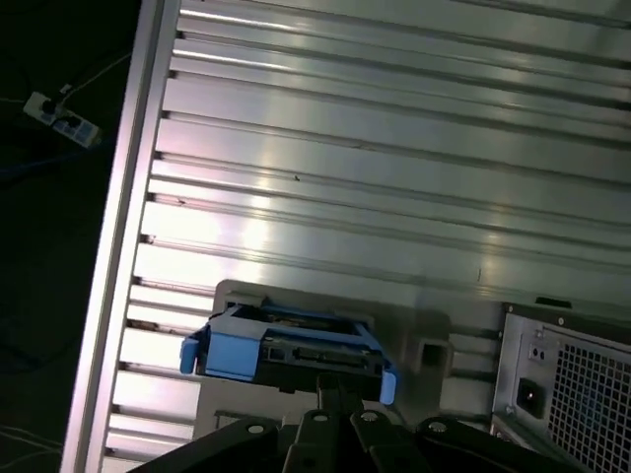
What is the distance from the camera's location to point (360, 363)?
21.2 centimetres

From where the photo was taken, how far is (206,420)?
0.350 metres

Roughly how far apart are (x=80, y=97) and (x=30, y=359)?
82.0 centimetres

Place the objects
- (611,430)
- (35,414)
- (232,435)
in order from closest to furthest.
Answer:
(232,435) → (611,430) → (35,414)

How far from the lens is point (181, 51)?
375mm

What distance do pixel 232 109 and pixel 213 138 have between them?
3.3cm

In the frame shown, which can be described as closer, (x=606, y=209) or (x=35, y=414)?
(x=606, y=209)

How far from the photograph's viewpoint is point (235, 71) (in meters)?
0.376

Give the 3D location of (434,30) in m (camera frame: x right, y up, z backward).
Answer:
(0.119, 0.207, -0.380)

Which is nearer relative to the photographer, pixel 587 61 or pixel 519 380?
pixel 519 380

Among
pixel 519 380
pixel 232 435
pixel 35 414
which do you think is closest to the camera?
pixel 232 435

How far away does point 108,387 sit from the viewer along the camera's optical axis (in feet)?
1.179

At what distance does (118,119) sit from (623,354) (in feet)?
4.366

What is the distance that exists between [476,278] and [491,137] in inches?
5.39

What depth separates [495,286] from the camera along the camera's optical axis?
36.9 cm

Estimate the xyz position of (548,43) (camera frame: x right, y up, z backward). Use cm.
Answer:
(23.2, 19.4, -38.0)

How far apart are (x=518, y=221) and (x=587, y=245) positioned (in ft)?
0.235

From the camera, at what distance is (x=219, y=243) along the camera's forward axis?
36.9 cm

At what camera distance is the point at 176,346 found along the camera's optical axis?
1.192 feet

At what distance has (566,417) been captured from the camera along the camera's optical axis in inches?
10.97

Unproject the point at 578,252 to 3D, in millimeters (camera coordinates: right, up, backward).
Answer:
(255, -11, -372)

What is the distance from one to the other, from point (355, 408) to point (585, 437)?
8.99 inches
